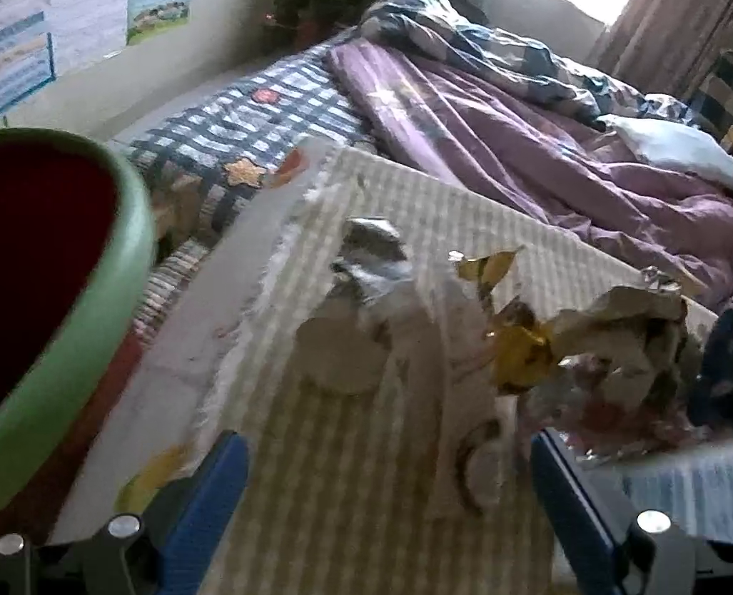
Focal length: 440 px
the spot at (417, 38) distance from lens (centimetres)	135.5
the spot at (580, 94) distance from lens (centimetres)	134.7
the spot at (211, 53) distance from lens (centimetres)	198.0
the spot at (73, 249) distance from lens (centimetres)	23.3
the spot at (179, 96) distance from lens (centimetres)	190.9
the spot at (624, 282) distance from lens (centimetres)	32.6
